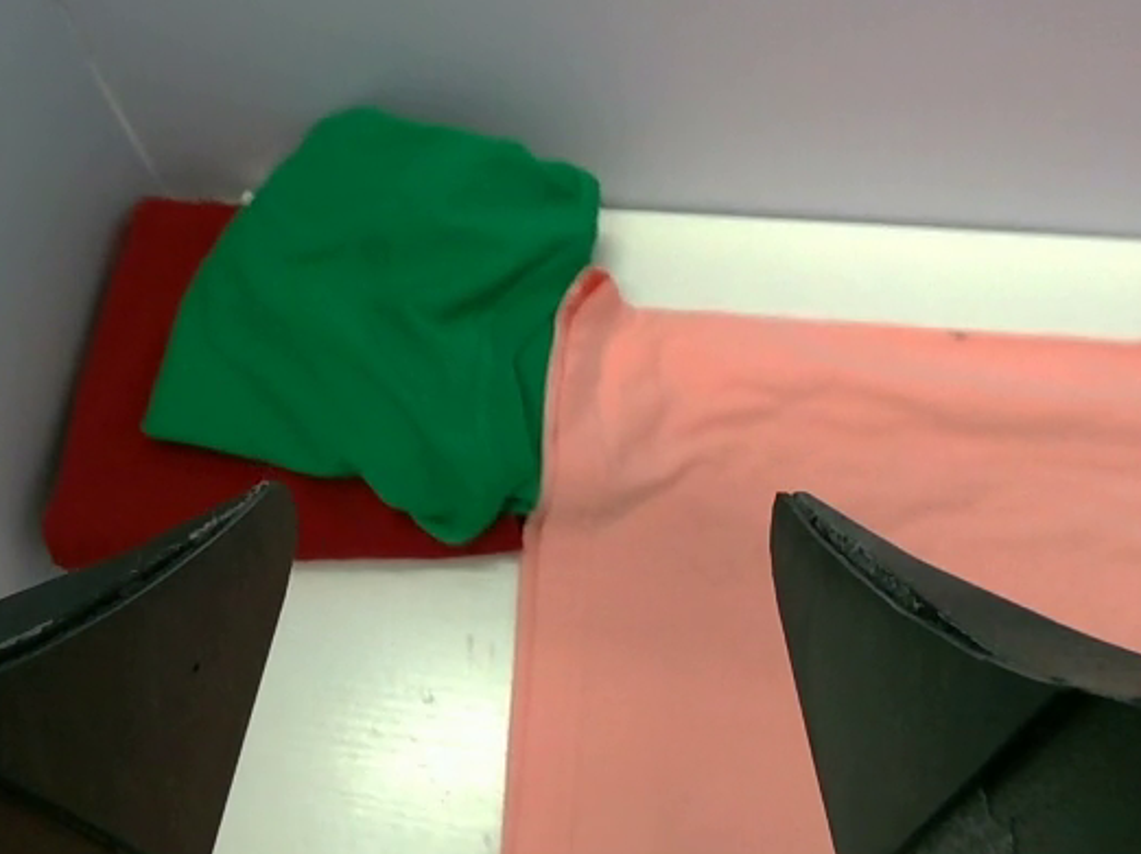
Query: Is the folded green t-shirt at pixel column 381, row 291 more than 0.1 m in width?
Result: Yes
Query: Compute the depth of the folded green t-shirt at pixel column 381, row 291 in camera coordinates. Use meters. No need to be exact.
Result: Close to 0.40 m.
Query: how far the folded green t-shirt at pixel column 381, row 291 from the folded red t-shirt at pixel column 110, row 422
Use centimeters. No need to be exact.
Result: Approximately 15 cm.
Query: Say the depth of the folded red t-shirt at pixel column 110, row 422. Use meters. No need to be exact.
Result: Roughly 0.42 m.
